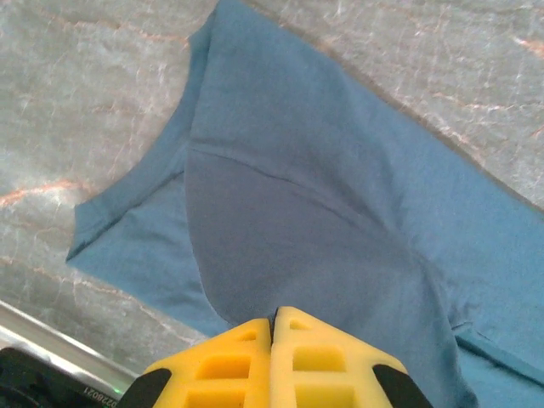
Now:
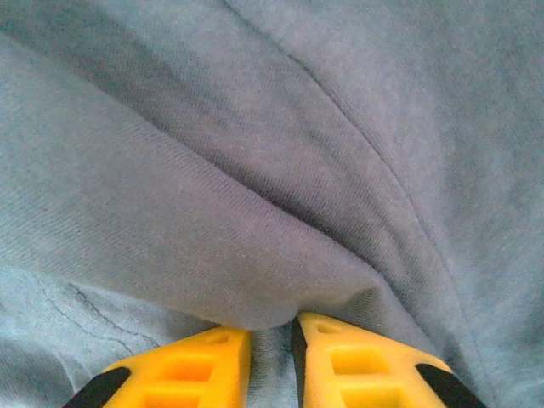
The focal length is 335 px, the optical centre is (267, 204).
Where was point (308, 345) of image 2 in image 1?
on the gripper
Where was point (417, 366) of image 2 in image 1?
on the gripper
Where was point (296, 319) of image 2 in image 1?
on the gripper
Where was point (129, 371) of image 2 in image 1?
on the gripper
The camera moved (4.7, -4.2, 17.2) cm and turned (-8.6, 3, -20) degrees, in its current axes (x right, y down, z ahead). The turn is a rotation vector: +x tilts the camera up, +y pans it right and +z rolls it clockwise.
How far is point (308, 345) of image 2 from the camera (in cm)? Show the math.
Same point in image 1: it moves with the camera, so can't triangulate
Depth ≈ 7.3 cm
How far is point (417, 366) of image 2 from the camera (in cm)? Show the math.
Same point in image 1: it moves with the camera, so can't triangulate
Depth ≈ 6.2 cm
